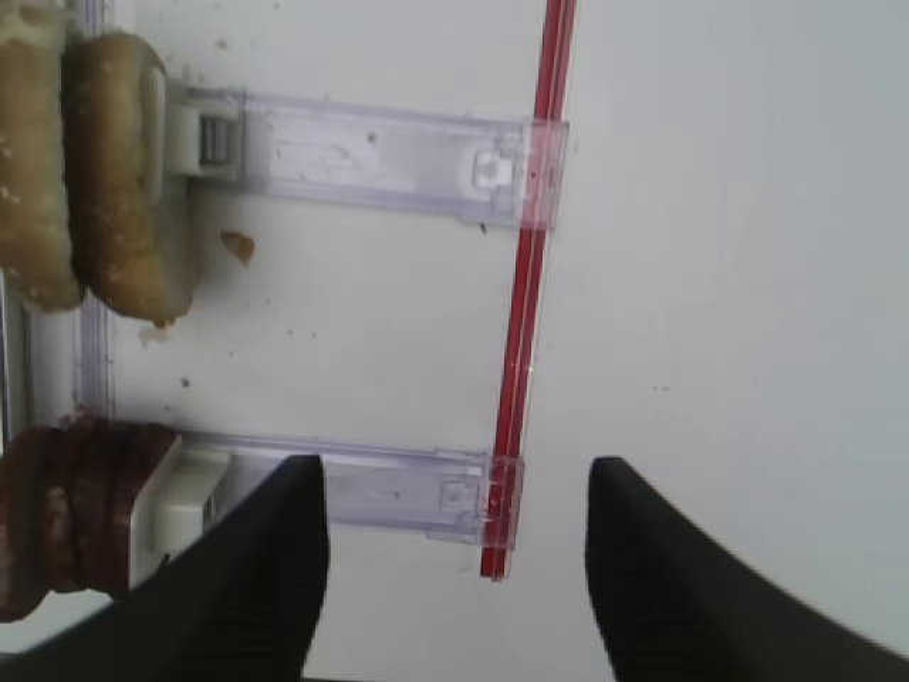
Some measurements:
(1) To push the red strip at (x=526, y=299) away from the patties at (x=64, y=513), which side of the red strip at (x=526, y=299) does my hand go on, left or right, from the camera's view?
Solution: left
(2) Should I advise someone starting from the red strip at (x=526, y=299) to search to the left in the image for the patties at (x=64, y=513)?
Solution: yes
